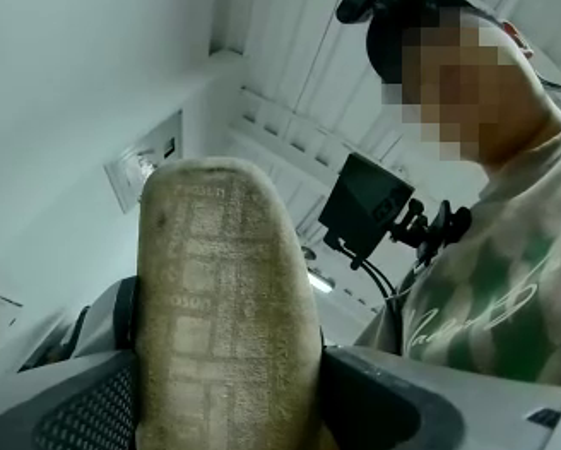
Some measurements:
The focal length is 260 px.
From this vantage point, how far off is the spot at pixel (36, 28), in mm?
521mm
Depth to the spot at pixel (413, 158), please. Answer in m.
1.757m
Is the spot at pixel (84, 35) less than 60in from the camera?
Yes
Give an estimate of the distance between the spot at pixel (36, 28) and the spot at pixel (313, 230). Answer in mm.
2720mm
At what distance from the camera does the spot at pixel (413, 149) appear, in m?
1.710m
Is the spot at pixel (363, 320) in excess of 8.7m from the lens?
No
